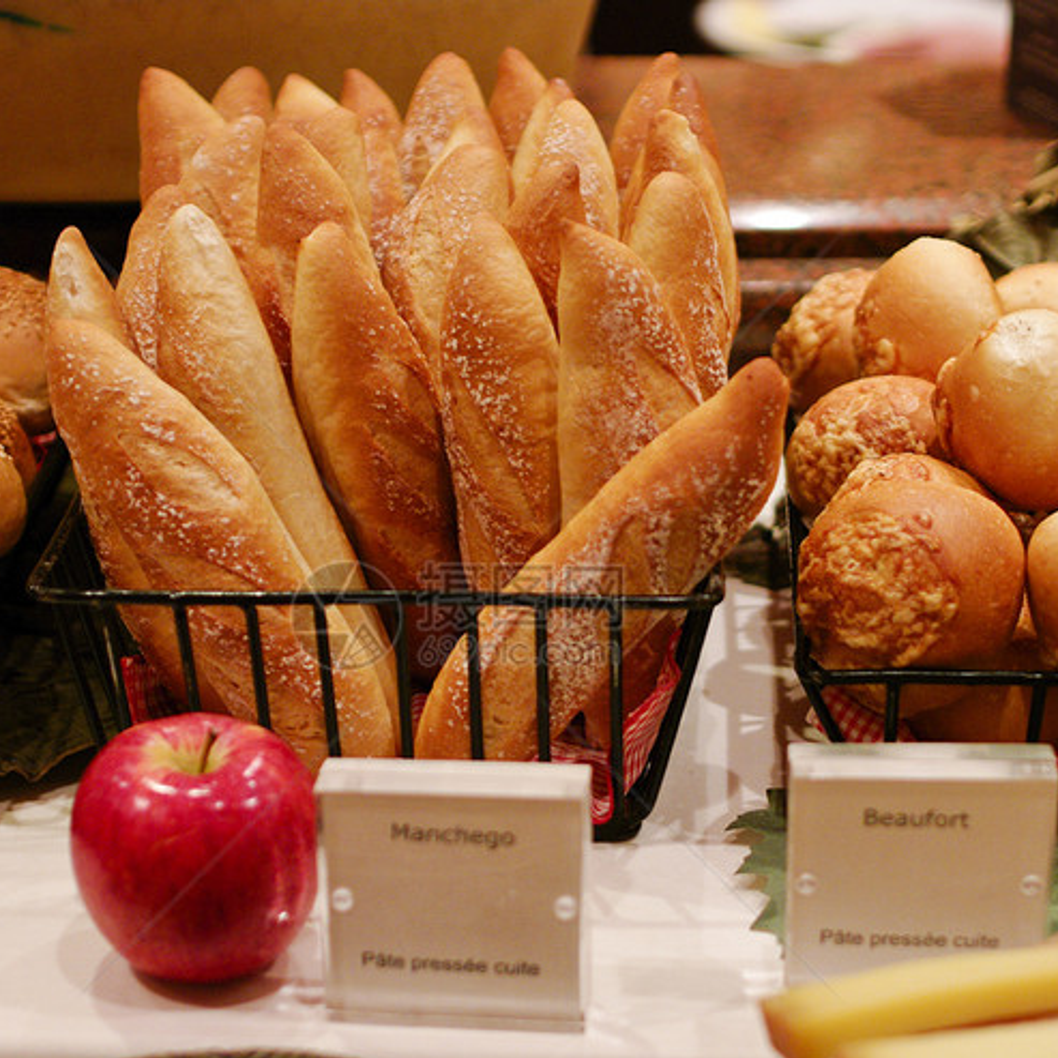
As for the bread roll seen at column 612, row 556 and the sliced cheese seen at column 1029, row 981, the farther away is the bread roll.
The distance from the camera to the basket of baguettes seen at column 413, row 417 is 80 centimetres.
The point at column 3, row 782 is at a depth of 85 centimetres.
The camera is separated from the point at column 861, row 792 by 68 centimetres.
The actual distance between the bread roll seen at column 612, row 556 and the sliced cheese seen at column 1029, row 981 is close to 19 centimetres.
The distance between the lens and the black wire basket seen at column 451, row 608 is 79 centimetres.
